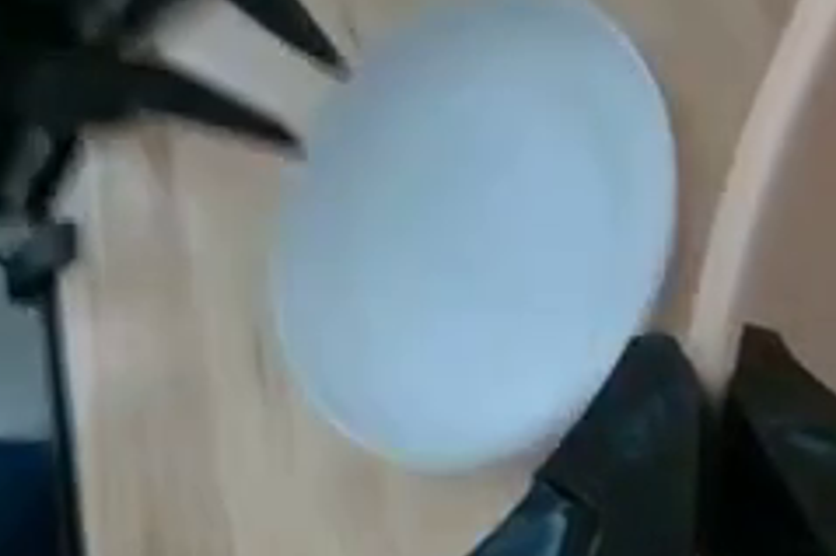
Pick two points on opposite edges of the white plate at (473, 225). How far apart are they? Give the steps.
Actual span ≈ 20.9 cm
Edge pixels: (330, 422), (619, 31)
Apparent span = √((619 - 330)² + (422 - 31)²) = 486 px
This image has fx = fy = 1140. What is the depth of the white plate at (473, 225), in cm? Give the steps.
Distance from the camera = focal length · actual span / apparent span = 1140 · 20.9 / 486 = 49.0 cm
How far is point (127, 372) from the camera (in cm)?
57.2
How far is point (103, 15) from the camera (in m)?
0.37
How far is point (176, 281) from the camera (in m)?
0.57
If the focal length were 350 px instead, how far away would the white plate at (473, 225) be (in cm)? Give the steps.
Distance from the camera = focal length · actual span / apparent span = 350 · 20.9 / 486 = 15.1 cm
